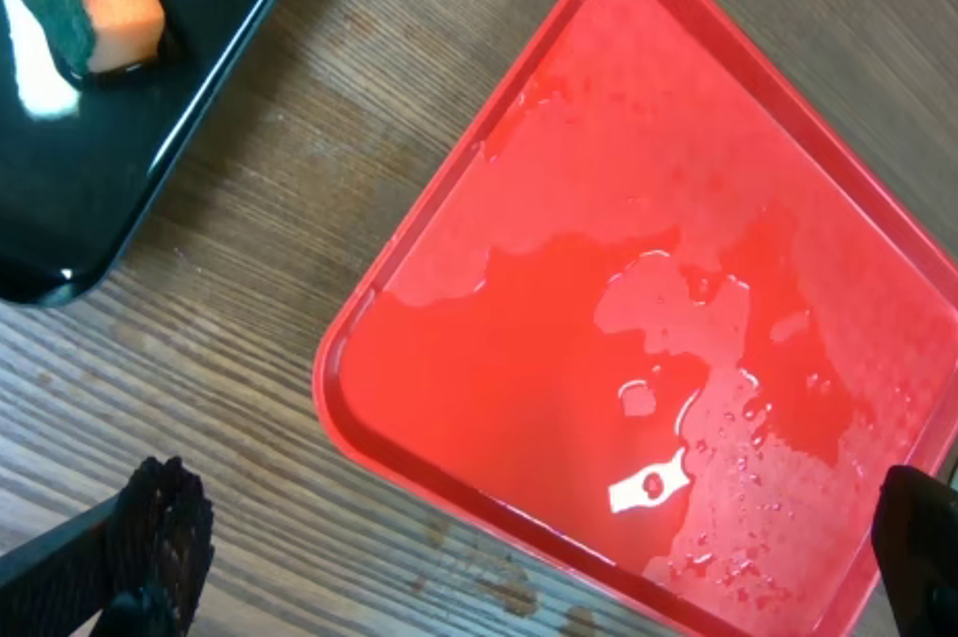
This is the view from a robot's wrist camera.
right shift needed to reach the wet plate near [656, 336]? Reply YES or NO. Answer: YES
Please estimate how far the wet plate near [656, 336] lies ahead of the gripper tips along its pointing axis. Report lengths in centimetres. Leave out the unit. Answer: 25.6
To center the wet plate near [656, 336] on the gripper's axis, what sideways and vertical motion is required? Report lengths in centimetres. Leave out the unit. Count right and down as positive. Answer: (6.6, 13.2)
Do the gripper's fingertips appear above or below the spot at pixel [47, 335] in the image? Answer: below
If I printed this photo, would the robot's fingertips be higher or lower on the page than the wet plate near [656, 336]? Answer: lower
